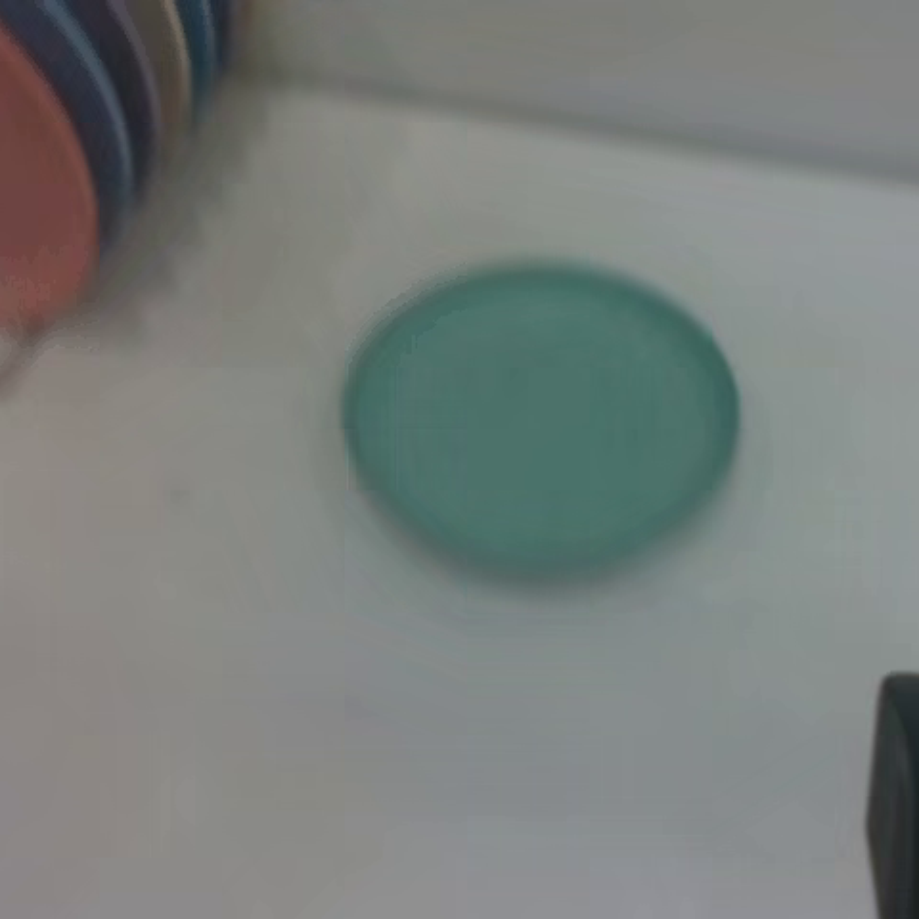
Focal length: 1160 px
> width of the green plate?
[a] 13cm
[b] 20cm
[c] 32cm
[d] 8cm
b
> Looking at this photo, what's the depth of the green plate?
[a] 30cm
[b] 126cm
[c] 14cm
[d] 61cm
d
